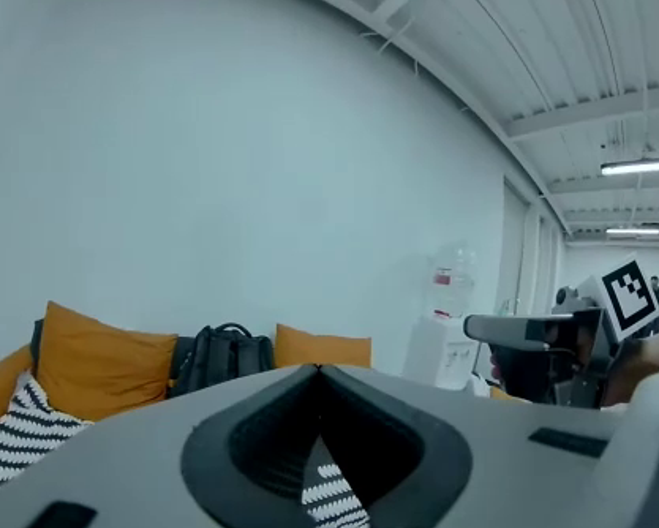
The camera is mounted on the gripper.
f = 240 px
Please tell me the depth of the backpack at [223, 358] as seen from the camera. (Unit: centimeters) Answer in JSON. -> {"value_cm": 73.0}
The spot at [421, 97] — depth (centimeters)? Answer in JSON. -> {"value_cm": 156.5}
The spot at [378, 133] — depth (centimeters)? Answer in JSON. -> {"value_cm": 137.1}
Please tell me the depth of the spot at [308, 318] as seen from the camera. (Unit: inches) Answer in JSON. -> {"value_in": 48.0}
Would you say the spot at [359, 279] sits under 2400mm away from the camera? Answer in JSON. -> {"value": true}
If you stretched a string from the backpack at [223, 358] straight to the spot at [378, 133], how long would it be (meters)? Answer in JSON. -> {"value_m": 1.467}
